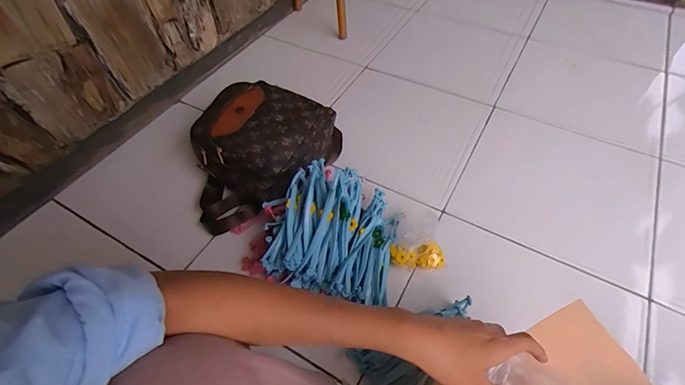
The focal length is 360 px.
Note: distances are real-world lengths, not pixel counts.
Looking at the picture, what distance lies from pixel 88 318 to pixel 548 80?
1164mm

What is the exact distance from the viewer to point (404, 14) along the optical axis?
124.8 centimetres

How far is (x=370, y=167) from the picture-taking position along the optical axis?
2.999 ft

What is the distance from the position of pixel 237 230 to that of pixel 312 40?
902 millimetres

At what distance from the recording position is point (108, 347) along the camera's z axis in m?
0.219

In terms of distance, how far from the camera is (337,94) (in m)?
1.016

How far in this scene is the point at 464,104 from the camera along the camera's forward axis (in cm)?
96.6

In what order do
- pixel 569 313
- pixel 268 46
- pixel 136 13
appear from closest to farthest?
pixel 569 313, pixel 136 13, pixel 268 46

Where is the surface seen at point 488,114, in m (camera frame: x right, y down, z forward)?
(0.383, -0.206, 0.949)

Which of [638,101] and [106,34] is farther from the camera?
[638,101]

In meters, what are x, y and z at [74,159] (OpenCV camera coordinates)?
(-0.609, -0.075, 0.823)

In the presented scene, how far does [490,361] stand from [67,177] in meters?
0.920

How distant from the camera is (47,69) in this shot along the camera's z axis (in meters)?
0.717

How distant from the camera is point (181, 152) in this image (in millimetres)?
949

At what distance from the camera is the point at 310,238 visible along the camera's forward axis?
2.080ft

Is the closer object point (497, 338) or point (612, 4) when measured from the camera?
point (497, 338)

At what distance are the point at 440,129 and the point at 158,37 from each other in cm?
75.0

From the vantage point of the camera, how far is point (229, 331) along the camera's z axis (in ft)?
0.890

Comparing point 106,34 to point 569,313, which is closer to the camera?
point 569,313

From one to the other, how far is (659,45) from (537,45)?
0.358 meters

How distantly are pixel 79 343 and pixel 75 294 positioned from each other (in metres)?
0.030

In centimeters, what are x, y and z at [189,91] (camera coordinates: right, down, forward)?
(-42.4, -27.9, 100.3)

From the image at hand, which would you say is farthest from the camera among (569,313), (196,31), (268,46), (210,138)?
(268,46)
